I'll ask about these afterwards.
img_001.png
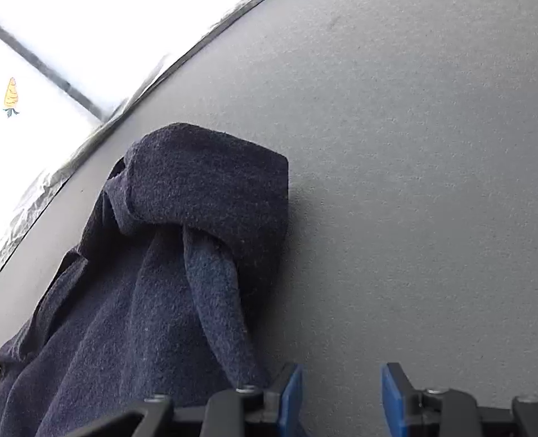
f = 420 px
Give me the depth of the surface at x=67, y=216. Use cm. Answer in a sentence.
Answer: It's about 56.8 centimetres away.
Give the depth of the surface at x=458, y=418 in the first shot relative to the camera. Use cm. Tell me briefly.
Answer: 7.2 centimetres from the camera.
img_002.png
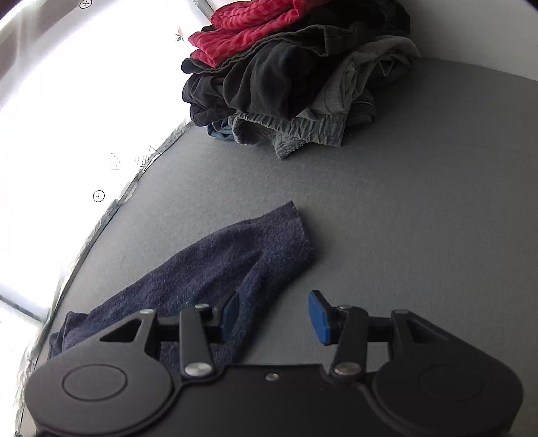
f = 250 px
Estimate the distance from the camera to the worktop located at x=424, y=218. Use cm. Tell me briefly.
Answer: Roughly 17.6 centimetres.
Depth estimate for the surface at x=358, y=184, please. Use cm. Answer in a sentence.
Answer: The surface at x=358, y=184 sits about 22.8 centimetres away.
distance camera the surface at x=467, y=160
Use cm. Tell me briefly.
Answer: Depth: 18.0 centimetres.
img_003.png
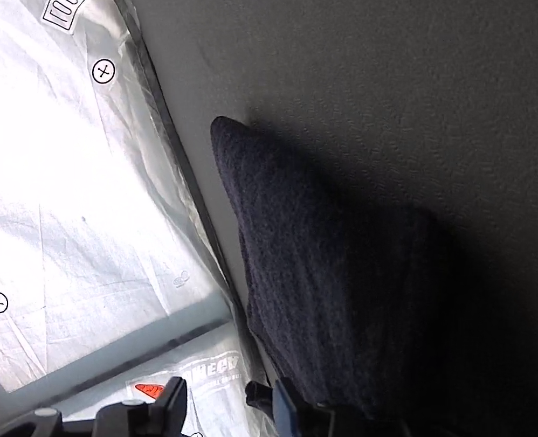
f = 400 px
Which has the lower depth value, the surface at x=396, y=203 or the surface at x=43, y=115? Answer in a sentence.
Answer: That would be the surface at x=396, y=203.
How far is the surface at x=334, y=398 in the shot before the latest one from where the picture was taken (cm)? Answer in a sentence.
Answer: It's roughly 4.3 centimetres from the lens.
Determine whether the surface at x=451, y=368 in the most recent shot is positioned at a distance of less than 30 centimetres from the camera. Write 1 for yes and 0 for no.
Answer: 1
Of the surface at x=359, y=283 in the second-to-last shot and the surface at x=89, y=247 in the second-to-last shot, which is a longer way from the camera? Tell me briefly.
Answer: Probably the surface at x=89, y=247 in the second-to-last shot.
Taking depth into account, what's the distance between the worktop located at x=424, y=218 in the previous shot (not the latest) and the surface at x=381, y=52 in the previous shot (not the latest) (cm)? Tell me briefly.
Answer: Around 17.9 centimetres, point to point.
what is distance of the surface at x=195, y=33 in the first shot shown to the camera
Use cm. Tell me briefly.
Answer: Estimated at 56.4 centimetres.
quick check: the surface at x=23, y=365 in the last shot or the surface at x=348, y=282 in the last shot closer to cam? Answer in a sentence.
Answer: The surface at x=348, y=282 in the last shot is nearer the lens.
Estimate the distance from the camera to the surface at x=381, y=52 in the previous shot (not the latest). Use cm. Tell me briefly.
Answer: 20.8 centimetres or so.
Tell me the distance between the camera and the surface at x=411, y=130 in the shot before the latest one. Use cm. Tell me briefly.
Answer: Approximately 23.3 centimetres.
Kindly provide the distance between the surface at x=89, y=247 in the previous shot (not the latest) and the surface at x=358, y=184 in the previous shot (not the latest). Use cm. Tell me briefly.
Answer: Straight line: 55.9 centimetres.
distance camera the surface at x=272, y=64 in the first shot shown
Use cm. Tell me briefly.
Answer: 42.6 centimetres, roughly.
